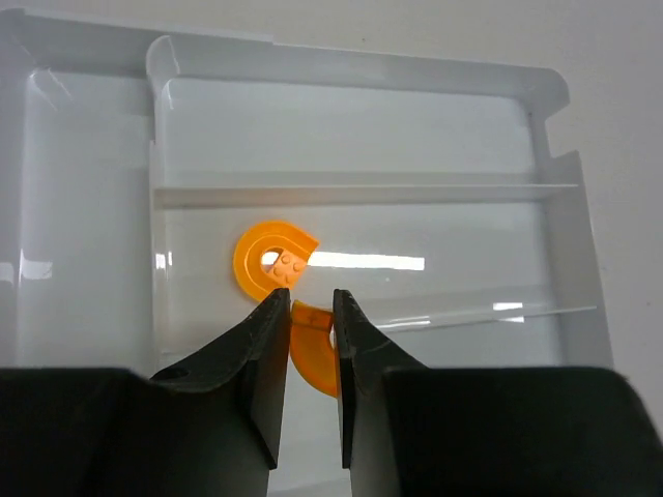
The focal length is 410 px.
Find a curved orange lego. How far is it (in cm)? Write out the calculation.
Pixel: (282, 237)
Opposite edges: (247, 292), (291, 225)
Size in the image = sqrt((291 - 247)**2 + (292 - 225)**2) = 80 px
Actual size ~ 4.5 cm
Distance = focal length * actual size / size in the image = 410 * 4.5 / 80 = 23.1 cm
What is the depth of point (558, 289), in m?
0.28
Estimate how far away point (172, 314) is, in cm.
21.8
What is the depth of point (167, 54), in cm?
21.2
